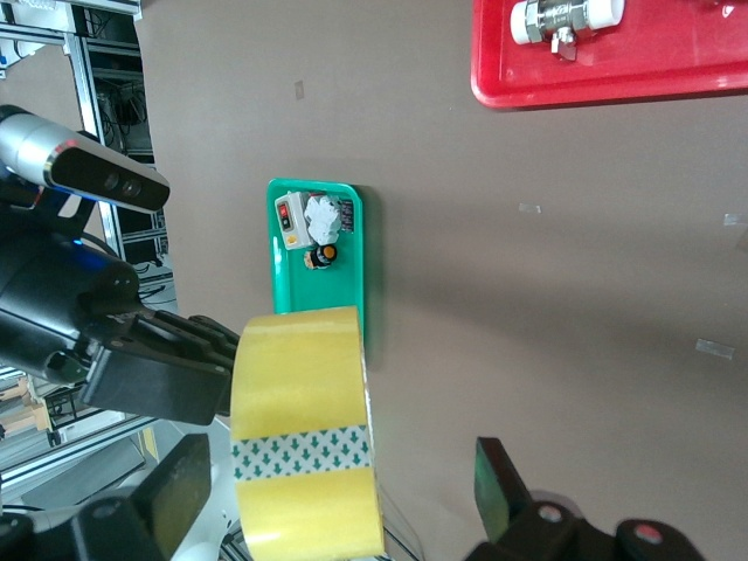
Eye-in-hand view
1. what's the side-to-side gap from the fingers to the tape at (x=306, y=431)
Should be 1.5 cm left.
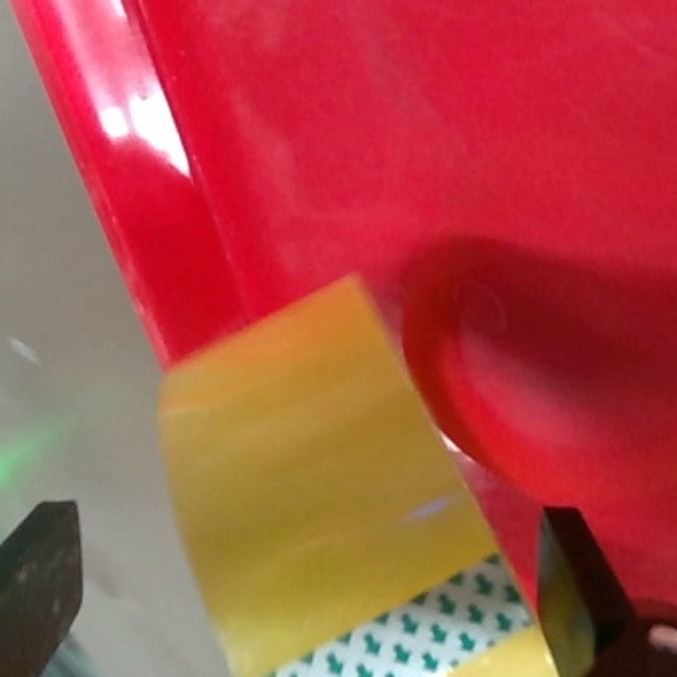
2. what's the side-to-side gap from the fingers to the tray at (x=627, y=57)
Should be 5.9 cm right.
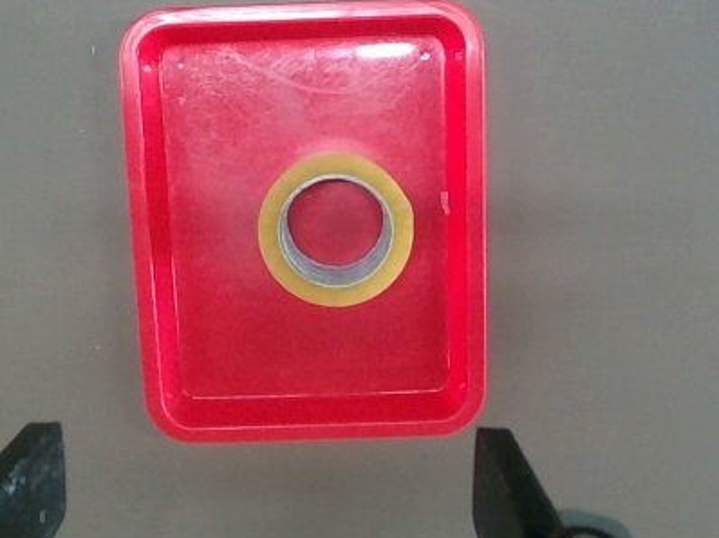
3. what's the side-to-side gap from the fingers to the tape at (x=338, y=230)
Should be 2.7 cm right.
